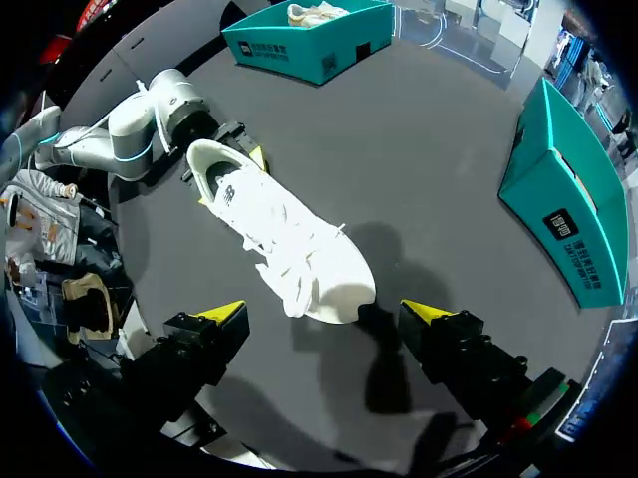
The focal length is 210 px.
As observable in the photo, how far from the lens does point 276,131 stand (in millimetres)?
349

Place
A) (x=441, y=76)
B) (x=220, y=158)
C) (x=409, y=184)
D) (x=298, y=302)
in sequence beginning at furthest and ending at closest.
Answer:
(x=441, y=76)
(x=409, y=184)
(x=220, y=158)
(x=298, y=302)

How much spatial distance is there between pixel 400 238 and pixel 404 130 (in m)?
0.18

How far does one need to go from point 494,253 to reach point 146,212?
26.80 inches

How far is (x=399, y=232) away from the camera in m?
0.27

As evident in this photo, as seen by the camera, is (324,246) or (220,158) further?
(220,158)

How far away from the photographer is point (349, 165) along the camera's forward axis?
0.30 metres

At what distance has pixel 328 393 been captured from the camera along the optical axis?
222mm

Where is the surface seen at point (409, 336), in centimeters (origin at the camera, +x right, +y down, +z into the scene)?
(4.6, 5.7, 9.6)

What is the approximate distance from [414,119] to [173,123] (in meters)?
0.39

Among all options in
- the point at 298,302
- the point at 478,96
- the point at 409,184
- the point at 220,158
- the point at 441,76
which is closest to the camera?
the point at 298,302

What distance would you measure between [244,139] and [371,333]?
33.0 cm

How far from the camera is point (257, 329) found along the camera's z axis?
0.26 meters

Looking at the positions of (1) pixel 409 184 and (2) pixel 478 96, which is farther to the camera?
(2) pixel 478 96

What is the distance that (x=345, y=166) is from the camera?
0.31 meters

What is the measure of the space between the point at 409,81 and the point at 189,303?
0.60m

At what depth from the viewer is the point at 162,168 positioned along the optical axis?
1.277 feet

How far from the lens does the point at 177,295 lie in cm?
29.5

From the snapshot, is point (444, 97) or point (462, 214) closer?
point (462, 214)

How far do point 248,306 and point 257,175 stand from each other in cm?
18.0

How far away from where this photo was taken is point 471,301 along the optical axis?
0.736 ft

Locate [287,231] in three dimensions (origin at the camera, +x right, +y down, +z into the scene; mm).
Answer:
(-34, 2, 201)

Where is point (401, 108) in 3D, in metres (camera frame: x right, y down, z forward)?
(0.142, -0.222, 0.322)
